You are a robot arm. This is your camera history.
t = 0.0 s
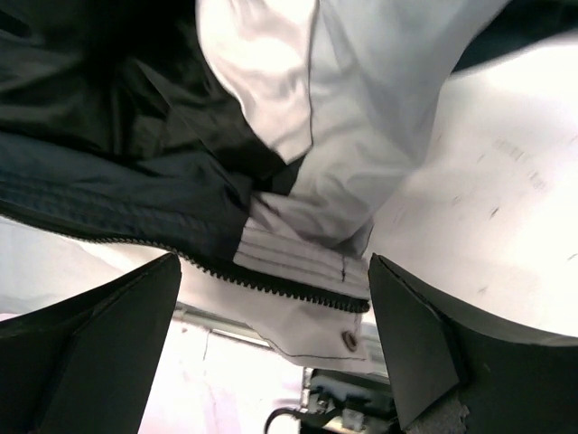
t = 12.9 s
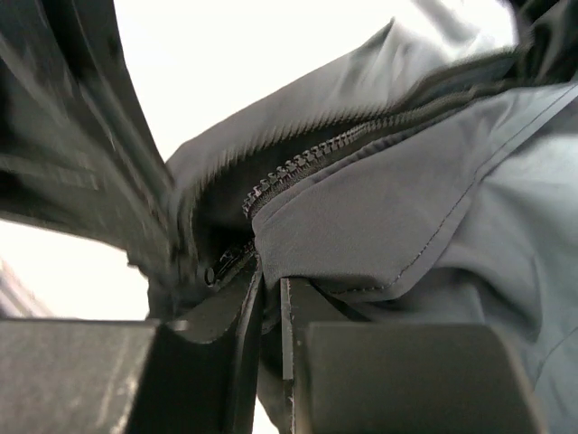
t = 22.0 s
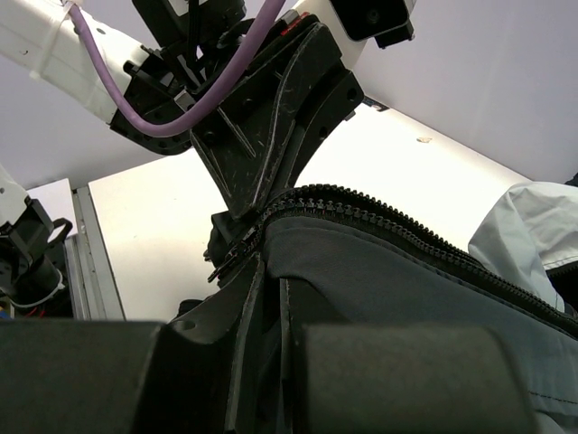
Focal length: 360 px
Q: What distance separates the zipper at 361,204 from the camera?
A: Roughly 131 millimeters
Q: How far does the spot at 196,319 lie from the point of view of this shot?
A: Roughly 79 millimeters
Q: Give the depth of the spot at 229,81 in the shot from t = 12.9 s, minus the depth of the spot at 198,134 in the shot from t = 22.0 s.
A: 268 millimeters
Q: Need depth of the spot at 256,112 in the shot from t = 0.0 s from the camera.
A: Roughly 191 millimeters
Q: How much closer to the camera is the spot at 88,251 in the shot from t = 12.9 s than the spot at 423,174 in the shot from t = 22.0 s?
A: 215 millimeters
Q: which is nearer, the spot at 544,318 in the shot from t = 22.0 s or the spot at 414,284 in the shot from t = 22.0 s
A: The spot at 414,284 in the shot from t = 22.0 s
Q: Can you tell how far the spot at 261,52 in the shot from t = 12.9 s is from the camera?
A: Roughly 478 millimeters
